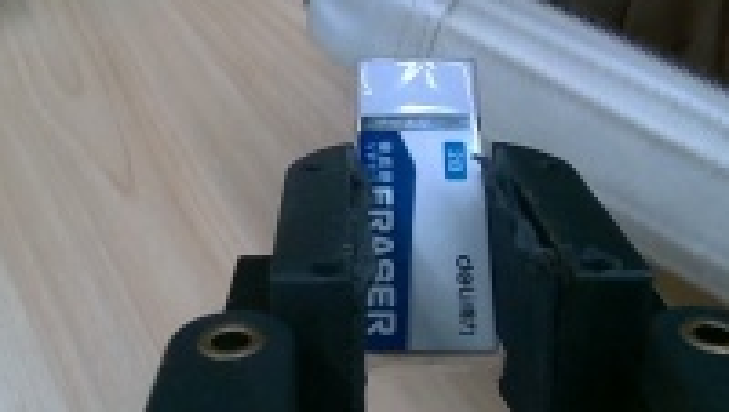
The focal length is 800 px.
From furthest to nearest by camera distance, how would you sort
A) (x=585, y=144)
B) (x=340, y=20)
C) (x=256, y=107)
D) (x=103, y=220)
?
(x=256, y=107), (x=103, y=220), (x=340, y=20), (x=585, y=144)

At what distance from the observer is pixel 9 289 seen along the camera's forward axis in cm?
23.4

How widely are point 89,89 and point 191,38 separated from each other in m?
0.041

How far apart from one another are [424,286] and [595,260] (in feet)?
0.083

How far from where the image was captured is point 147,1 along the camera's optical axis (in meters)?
0.299

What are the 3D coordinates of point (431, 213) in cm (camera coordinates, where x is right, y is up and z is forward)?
(0.9, -0.1, 10.1)

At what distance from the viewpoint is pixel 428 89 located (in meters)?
0.118

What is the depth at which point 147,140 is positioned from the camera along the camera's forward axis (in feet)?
0.864

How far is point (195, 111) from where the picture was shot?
0.883 ft

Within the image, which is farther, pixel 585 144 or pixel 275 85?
pixel 275 85

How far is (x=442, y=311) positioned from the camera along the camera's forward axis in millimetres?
94

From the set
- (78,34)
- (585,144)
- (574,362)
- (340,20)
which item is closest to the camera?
(574,362)

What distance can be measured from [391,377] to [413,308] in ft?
0.421

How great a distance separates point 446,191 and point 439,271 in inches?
0.48

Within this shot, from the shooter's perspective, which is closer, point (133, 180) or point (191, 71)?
point (133, 180)

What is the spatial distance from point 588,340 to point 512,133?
0.333 feet

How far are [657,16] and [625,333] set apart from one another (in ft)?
0.643

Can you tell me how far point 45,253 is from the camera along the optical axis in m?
0.241

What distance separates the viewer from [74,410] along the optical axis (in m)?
0.215

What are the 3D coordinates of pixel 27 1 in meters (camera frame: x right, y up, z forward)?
(-0.131, 0.079, 0.301)

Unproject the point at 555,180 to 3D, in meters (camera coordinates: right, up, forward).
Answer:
(0.022, 0.003, 0.092)

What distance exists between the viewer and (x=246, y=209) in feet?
0.812
